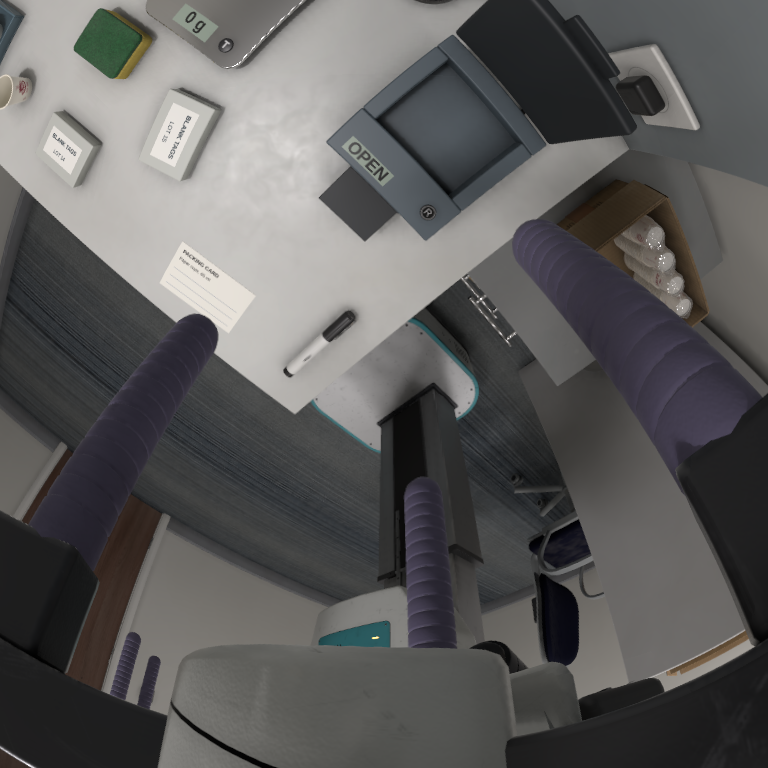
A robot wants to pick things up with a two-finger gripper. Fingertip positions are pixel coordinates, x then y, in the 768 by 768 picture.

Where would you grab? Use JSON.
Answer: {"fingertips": [[308, 334], [328, 351]]}

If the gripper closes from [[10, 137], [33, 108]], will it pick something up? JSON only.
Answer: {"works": false, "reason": "misses"}

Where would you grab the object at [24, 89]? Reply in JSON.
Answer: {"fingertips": [[20, 116], [28, 63]]}

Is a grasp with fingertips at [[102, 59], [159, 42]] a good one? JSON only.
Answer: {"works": false, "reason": "finger_hits_object"}

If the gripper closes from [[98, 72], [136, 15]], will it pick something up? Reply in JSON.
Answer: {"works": true}

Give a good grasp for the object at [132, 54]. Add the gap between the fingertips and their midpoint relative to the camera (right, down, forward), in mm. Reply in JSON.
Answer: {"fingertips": [[99, 73], [133, 12]], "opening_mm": 89, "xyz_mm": [-328, -417, 272]}

